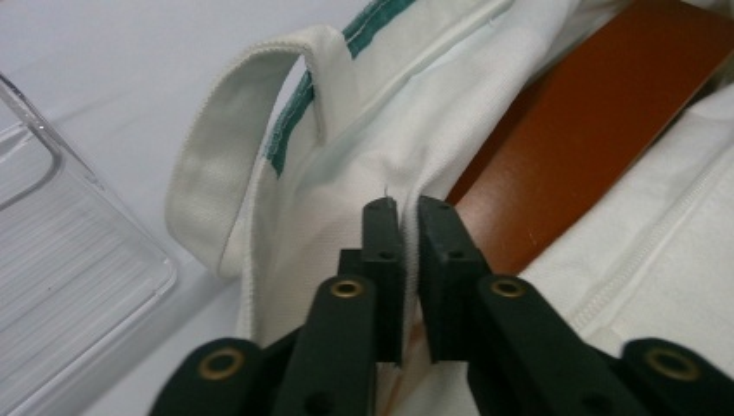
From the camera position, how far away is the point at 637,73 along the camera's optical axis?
0.564ft

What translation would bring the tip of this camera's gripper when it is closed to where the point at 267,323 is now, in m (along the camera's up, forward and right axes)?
(-0.028, 0.002, -0.040)

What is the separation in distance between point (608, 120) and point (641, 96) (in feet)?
0.073

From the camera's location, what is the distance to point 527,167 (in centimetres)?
14.7

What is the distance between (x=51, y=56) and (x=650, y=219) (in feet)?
1.197

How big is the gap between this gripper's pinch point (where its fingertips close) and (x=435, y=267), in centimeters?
3.3

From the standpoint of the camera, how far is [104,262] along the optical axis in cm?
17.3

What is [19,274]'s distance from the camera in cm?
17.1

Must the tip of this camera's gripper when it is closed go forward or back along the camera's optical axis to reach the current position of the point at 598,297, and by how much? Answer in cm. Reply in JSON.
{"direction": "forward", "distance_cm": 2.3}

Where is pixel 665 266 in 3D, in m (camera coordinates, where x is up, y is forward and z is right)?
(-0.023, 0.148, 0.119)

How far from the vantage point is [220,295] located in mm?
163

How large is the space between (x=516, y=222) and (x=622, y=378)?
3.13 inches

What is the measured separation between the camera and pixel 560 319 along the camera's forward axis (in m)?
0.061

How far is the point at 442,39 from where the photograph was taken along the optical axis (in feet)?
0.569

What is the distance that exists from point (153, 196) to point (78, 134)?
0.073 metres

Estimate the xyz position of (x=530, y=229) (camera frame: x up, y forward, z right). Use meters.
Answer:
(-0.007, 0.130, 0.057)

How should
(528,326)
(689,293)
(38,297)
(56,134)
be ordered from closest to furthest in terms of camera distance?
(528,326)
(689,293)
(38,297)
(56,134)

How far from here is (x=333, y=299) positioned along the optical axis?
0.222ft

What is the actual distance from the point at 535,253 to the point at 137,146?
0.689 ft

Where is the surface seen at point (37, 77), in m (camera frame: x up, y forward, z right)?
(0.086, 0.245, -0.217)

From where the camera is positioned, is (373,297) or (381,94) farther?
(381,94)

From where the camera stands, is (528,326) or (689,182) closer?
(528,326)

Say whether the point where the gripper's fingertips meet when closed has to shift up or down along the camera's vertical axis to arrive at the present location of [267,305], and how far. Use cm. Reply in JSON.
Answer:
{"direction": "down", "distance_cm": 2.3}

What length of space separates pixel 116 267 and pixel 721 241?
0.259 m

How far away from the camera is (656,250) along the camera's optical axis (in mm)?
149

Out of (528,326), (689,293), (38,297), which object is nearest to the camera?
(528,326)
